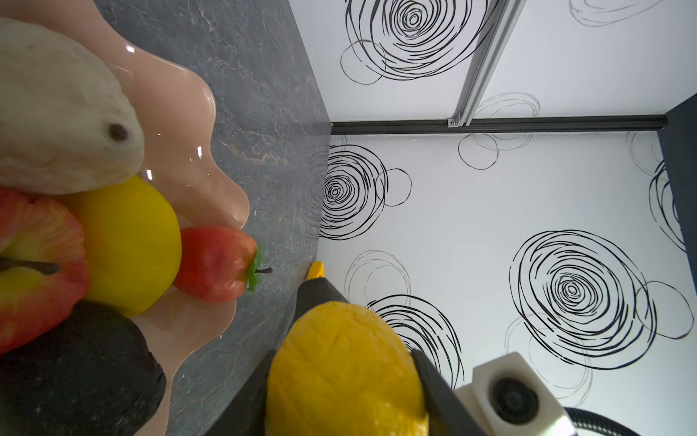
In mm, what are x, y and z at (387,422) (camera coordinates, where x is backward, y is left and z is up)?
(-66, -11, -51)

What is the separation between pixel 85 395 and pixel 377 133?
0.82m

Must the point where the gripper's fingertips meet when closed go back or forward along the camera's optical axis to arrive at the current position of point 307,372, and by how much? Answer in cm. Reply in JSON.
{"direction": "back", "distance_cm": 2.4}

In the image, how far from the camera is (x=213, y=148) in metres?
0.28

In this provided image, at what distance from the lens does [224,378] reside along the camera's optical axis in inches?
12.67

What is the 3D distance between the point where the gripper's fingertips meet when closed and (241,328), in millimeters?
315

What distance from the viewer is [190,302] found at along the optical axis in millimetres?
209

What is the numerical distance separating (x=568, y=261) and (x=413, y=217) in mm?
414

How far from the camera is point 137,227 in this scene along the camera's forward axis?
14.1 cm

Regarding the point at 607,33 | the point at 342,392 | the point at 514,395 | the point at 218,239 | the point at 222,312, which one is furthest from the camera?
the point at 607,33

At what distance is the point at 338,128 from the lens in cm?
83.6

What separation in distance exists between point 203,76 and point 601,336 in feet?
3.10

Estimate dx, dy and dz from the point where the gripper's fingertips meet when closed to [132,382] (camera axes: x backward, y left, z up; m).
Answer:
(-0.033, 0.112, -0.028)

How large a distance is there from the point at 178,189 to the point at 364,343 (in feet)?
0.67

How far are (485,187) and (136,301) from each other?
2.655ft

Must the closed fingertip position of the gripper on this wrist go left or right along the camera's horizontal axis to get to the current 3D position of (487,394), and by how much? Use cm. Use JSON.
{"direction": "right", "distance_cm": 7.5}

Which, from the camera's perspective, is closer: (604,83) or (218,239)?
(218,239)

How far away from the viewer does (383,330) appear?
85 millimetres

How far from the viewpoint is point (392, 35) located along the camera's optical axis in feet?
1.81

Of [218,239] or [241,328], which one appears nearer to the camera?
[218,239]

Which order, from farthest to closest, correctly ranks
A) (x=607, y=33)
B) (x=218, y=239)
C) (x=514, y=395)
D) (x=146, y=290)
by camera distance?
(x=607, y=33) → (x=218, y=239) → (x=146, y=290) → (x=514, y=395)

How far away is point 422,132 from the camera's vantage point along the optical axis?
79.5 centimetres

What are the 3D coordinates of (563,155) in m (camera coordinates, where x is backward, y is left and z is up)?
(-0.721, -0.645, 0.185)

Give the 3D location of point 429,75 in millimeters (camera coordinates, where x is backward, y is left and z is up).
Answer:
(-637, -219, 358)

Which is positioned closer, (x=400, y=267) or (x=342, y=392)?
(x=342, y=392)

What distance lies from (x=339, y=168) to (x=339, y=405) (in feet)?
2.57

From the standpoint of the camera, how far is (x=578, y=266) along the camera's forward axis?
0.64 m
